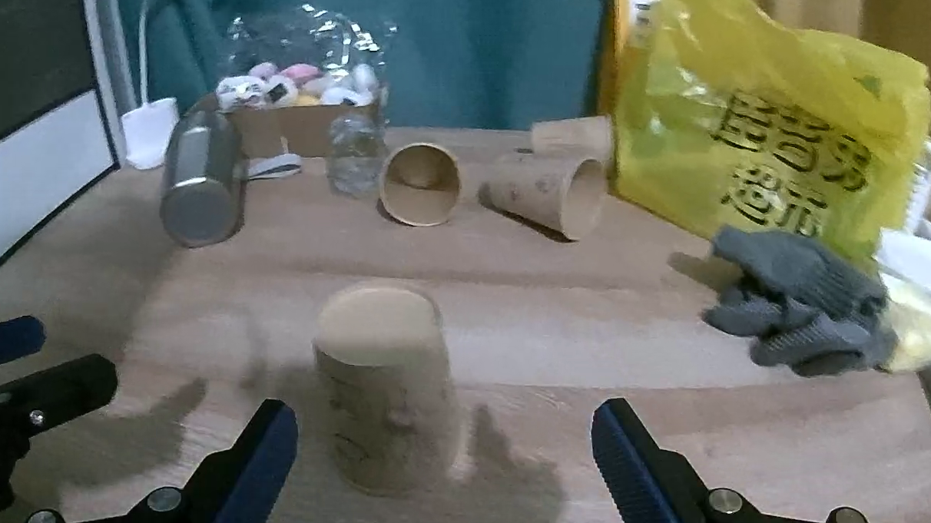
The cup at (380,348) less wide than 11 cm? (Y/N) Y
